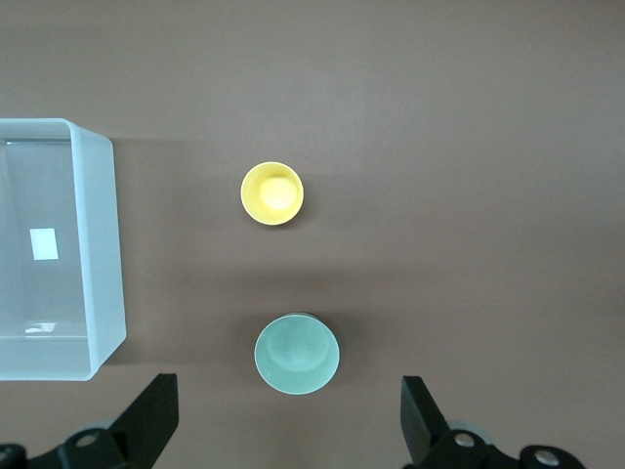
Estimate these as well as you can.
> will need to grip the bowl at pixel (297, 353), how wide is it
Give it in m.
roughly 0.123 m
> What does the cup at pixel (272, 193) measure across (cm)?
roughly 8.4 cm
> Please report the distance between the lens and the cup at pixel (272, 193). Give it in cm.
roughly 53.6 cm
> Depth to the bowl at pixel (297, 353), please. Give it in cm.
roughly 58.2 cm
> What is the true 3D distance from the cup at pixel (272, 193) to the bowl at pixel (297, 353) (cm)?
roughly 24.6 cm
